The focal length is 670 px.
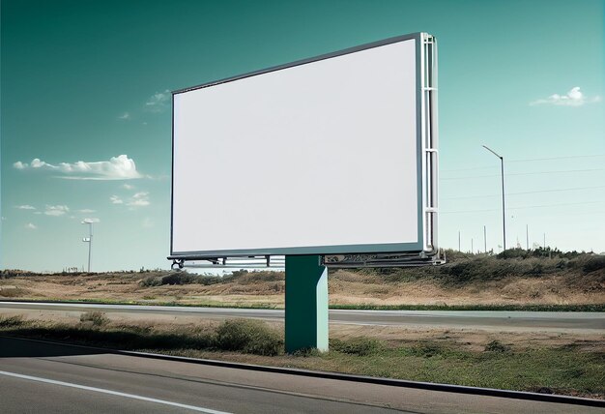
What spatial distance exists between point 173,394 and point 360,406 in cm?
368

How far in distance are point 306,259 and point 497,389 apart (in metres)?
7.28

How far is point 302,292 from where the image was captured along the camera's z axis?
744 inches

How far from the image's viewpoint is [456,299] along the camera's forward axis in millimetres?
55594

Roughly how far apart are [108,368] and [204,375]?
299 centimetres

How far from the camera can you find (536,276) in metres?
56.3

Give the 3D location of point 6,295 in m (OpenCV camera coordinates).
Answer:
(-33.39, 9.97, 75.62)

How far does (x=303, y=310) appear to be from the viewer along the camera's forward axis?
1880 cm

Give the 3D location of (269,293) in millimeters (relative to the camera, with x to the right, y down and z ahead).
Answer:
(-3454, 8961, 69500)

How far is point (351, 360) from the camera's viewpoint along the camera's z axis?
18.0 m

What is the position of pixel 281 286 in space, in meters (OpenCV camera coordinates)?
(-2.21, 8.50, 71.50)

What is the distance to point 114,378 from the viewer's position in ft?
49.5

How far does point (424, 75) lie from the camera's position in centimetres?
1681

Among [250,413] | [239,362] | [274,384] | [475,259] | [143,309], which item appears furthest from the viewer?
[475,259]

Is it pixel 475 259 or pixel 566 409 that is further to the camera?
pixel 475 259

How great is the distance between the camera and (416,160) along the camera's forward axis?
55.0 feet

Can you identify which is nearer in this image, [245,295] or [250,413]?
[250,413]

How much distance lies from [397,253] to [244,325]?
6011 mm

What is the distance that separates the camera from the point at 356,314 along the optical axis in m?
35.9

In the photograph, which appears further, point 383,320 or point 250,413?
point 383,320

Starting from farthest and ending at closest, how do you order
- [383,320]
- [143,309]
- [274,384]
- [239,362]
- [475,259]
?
[475,259] > [143,309] > [383,320] > [239,362] > [274,384]

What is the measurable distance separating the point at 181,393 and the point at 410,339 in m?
11.6

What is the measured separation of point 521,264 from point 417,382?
48444 millimetres
